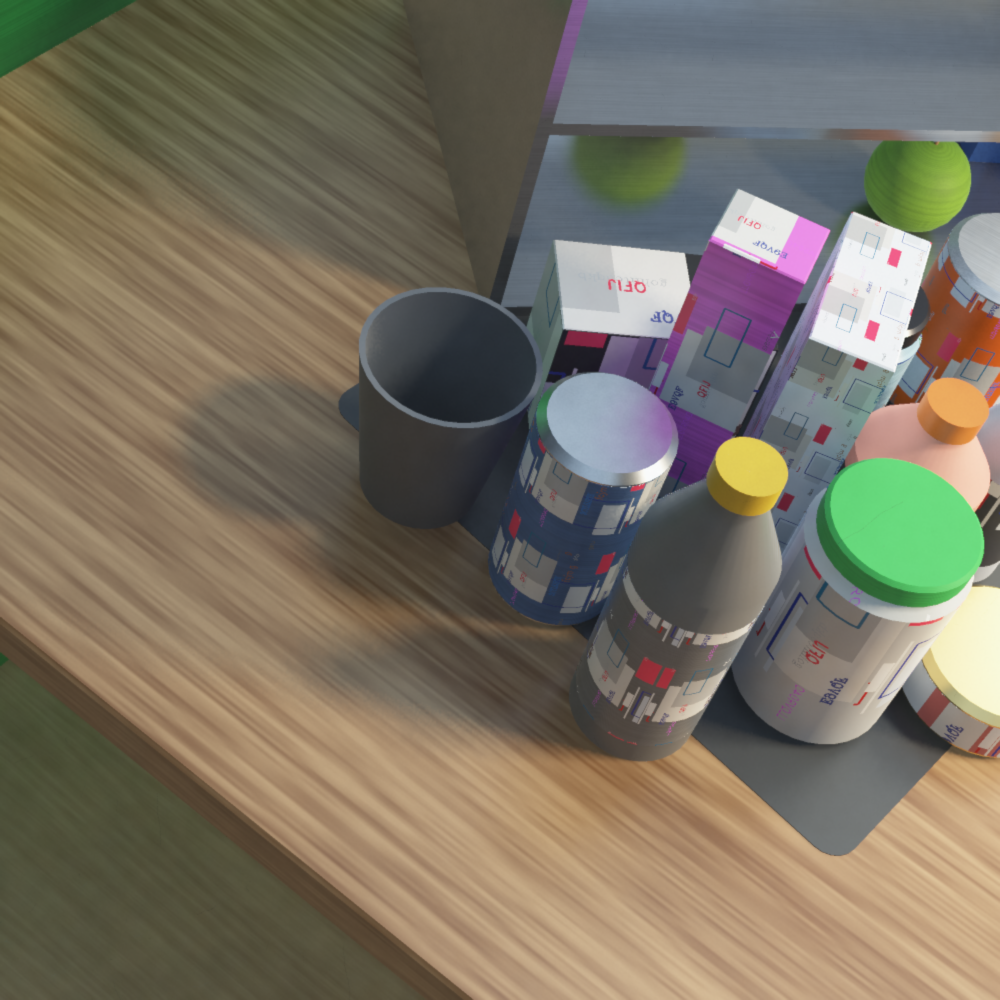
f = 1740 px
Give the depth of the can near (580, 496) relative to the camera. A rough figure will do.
About 77 cm

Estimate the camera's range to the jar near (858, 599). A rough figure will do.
About 76 cm

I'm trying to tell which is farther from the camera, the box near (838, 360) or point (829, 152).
Point (829, 152)

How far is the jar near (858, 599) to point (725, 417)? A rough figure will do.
About 12 cm

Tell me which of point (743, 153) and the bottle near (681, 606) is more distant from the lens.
Point (743, 153)

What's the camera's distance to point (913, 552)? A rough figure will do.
About 75 cm

